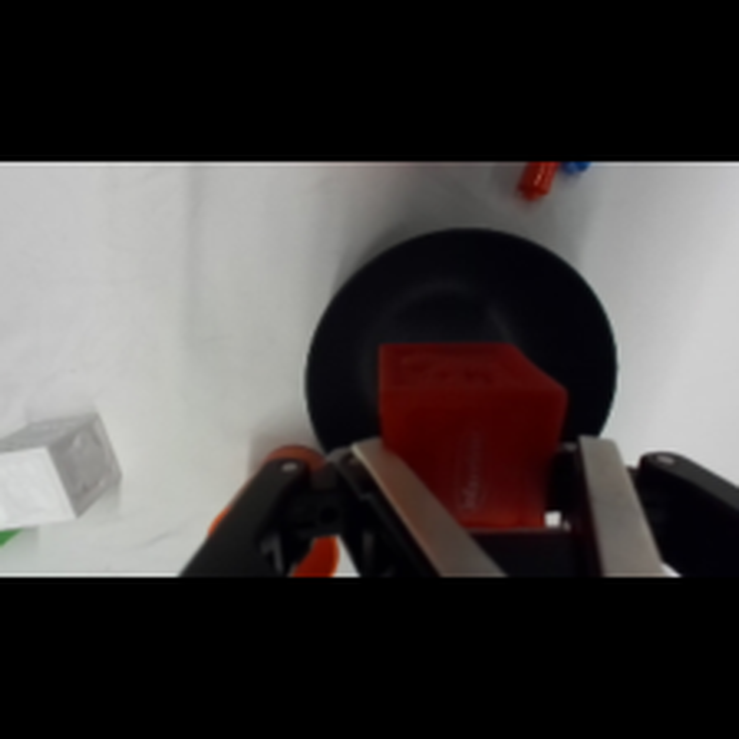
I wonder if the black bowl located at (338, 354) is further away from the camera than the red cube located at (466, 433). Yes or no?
yes
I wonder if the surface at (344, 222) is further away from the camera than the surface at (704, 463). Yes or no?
no
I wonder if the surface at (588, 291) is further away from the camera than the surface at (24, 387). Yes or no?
no
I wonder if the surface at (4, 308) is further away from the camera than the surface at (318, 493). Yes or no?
yes
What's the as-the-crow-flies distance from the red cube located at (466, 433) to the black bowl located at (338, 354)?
around 14.8 cm
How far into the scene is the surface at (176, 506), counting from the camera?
around 32.0 cm
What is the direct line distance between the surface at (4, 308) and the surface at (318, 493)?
around 30.3 cm
